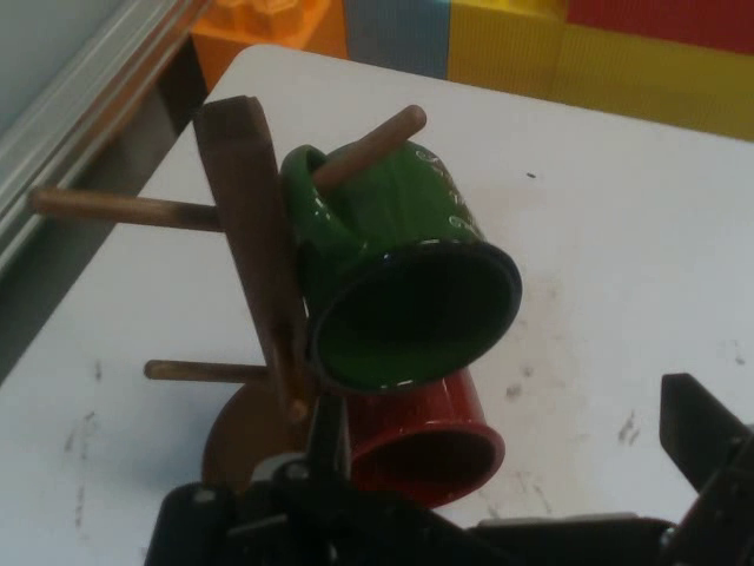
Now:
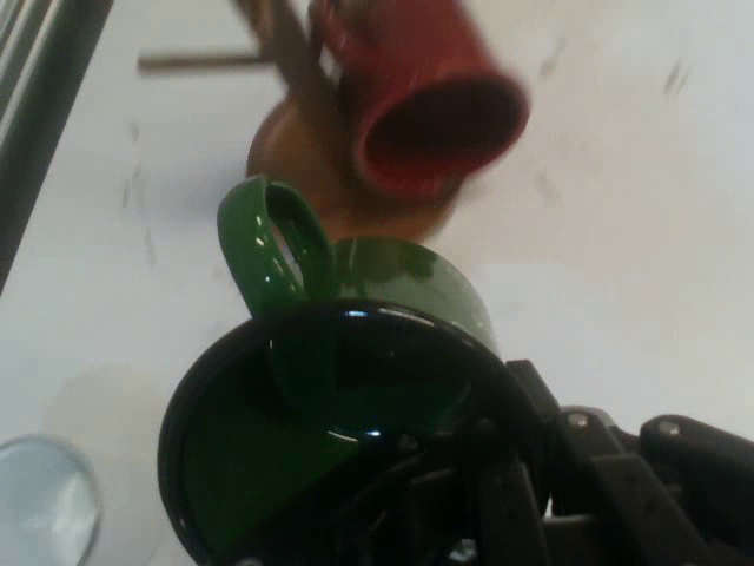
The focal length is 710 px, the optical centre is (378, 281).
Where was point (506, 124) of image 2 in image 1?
[476, 464]
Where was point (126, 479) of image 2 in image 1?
out of view
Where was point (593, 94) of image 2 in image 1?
[551, 430]
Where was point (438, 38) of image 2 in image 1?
[432, 389]
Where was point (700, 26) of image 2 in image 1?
[650, 385]
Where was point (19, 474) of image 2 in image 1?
out of view
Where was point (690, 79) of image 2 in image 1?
[640, 434]
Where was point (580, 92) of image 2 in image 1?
[539, 425]
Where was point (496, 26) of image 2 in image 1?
hidden
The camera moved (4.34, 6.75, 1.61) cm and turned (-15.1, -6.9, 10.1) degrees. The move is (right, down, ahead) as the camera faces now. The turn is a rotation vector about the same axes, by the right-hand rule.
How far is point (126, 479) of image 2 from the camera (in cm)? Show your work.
In image 1: out of view, so can't triangulate
Depth ≈ 45.4 cm
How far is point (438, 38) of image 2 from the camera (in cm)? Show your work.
In image 1: (432, 389)
Lens distortion: small
Without the rotation = (432, 389) rotated by (15.1, 6.9, -10.1) degrees = (521, 183)
Parallax in y = 183 - 38 = 145 px
Pixels from centre = 183 - 281 = -98 px
Depth = (focal length * move down - pixels from centre * move ahead) / parallax = (710 * 6.75 - (-98) * 1.61) / 145 = (4792.5 - (-157.78)) / 145 = 4950.28 / 145 = 34.1 cm
